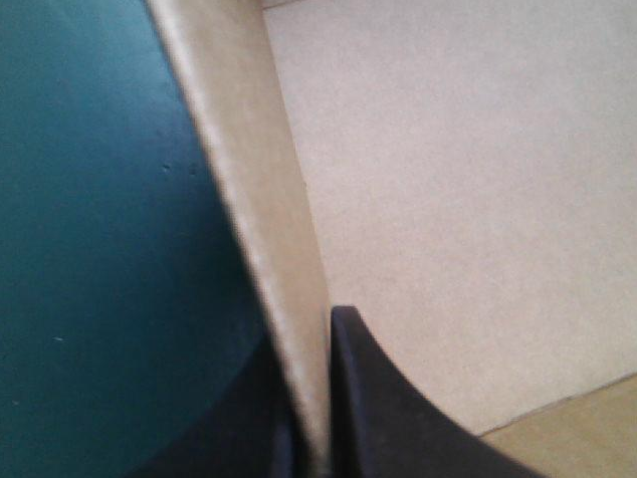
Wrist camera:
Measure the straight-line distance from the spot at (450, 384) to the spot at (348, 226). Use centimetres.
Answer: 7.7
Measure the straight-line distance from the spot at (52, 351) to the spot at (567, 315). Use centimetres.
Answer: 20.2
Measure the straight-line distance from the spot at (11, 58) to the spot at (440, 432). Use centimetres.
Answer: 18.9
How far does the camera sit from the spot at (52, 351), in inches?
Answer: 7.4
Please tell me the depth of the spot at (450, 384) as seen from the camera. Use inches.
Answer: 8.0
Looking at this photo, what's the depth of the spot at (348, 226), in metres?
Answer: 0.189
